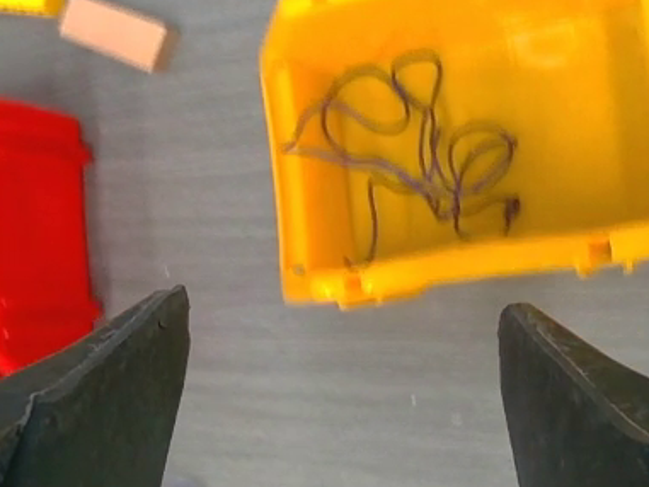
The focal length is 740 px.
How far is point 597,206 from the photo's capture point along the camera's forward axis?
1.002 ft

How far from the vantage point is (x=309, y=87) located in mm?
338

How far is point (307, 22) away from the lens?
0.297 m

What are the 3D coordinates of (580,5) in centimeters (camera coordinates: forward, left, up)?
(29.9, -10.6, 9.9)

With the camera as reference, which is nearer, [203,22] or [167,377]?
[167,377]

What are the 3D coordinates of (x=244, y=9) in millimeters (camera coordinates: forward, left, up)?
(391, 42, 125)

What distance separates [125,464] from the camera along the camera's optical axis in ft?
0.365

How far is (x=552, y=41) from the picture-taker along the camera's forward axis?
1.038ft

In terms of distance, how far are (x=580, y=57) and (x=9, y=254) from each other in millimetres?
286

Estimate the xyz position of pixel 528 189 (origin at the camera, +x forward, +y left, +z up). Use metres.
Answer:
(0.319, -0.090, 0.024)

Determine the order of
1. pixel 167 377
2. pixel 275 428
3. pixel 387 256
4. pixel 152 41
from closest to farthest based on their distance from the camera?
pixel 167 377 < pixel 387 256 < pixel 275 428 < pixel 152 41

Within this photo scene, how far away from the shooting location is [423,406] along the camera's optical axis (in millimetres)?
340

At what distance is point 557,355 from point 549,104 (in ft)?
0.762

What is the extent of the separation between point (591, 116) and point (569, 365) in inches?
9.14

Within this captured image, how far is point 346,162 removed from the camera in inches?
13.67

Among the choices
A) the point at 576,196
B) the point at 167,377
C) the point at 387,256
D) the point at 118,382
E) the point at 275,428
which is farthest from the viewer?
the point at 275,428

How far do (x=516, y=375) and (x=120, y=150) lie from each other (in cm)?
33.9

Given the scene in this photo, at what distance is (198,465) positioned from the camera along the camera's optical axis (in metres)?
0.394

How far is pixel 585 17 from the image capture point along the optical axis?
309mm

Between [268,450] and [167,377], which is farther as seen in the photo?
[268,450]

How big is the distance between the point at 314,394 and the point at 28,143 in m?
0.197

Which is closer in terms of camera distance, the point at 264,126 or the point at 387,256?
the point at 387,256

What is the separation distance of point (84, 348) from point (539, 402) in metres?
0.070
